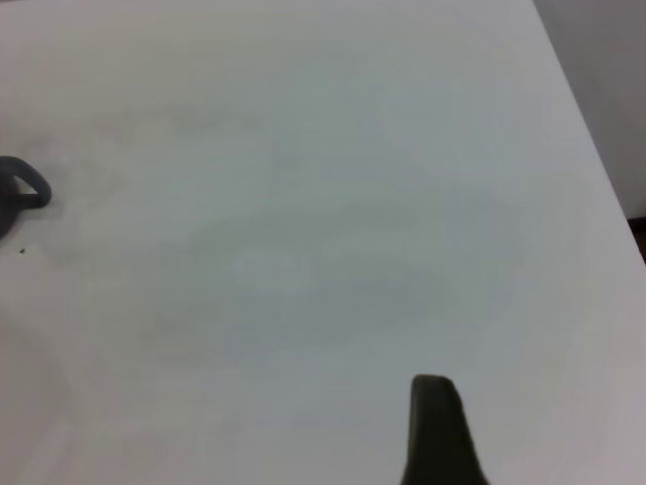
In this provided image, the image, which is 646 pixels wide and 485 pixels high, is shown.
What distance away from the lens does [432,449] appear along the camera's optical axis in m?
0.096

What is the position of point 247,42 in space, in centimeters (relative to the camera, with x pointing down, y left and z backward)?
(-20.9, 7.9, -66.0)

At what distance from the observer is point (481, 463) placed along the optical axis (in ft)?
1.477

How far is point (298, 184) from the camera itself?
572 mm

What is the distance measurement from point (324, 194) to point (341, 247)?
56mm

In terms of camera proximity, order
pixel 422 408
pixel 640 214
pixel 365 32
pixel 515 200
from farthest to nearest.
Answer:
pixel 640 214, pixel 365 32, pixel 515 200, pixel 422 408

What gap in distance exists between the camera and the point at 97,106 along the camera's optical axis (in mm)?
617

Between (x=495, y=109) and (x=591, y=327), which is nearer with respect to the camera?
(x=591, y=327)

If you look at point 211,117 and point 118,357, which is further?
point 211,117

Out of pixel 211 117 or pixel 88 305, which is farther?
pixel 211 117

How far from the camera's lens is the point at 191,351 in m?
0.492

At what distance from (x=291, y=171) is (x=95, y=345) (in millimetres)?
226

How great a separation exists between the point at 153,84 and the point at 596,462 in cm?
51.5

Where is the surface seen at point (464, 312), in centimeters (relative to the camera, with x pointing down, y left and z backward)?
(5.6, -11.4, -50.9)

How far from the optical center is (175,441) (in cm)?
45.7

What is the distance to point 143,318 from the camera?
50.6 cm

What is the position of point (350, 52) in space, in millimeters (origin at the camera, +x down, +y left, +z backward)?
(-197, -28, -653)

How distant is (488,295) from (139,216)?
0.307 m

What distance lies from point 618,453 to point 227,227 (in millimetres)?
351

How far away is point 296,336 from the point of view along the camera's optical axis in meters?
0.498

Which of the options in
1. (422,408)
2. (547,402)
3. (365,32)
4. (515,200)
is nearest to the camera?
(422,408)

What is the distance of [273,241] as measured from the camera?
0.542 metres

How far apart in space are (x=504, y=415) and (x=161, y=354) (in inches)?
10.39
